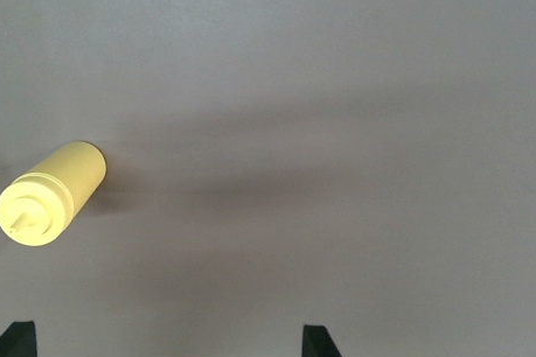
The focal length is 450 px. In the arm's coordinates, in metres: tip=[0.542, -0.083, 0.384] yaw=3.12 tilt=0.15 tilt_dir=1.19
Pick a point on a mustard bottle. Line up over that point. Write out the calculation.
Mustard bottle: at (48, 195)
Spot straight below the gripper: (207, 138)
Error right in the image ≈ -0.135 m
Error up in the image ≈ -0.020 m
Image right, in the arm's axes = (cos(yaw), sin(yaw)) = (cos(3.12), sin(3.12)) = (-1.000, 0.022)
Image up, in the arm's axes = (-sin(yaw), cos(yaw)) = (-0.022, -1.000)
Move = error right × image right + error up × image up = -0.135 × (-1.000, 0.022) + (-0.020) × (-0.022, -1.000) = (0.135, 0.017) m
New position = tip + move = (0.542, -0.083) + (0.135, 0.017) = (0.677, -0.066) m
Distance to move = √(0.135² + 0.017²) = 0.136 m
Lined up before the move (within 0.02 m)? 0.136 ≥ 0.02, so no
